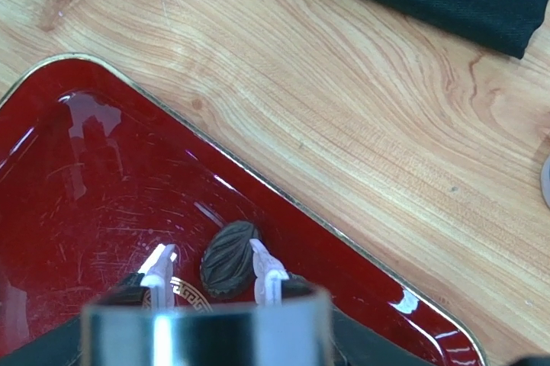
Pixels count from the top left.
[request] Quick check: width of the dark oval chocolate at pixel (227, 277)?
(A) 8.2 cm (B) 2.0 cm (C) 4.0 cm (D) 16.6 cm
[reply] (B) 2.0 cm
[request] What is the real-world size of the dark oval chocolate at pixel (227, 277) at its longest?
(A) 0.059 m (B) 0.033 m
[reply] (B) 0.033 m
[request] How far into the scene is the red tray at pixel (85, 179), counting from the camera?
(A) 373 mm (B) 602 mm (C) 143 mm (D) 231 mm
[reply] (D) 231 mm
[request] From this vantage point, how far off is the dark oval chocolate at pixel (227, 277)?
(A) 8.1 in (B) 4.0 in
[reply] (A) 8.1 in
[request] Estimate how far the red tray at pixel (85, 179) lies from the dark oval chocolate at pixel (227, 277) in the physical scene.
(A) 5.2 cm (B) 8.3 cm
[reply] (B) 8.3 cm
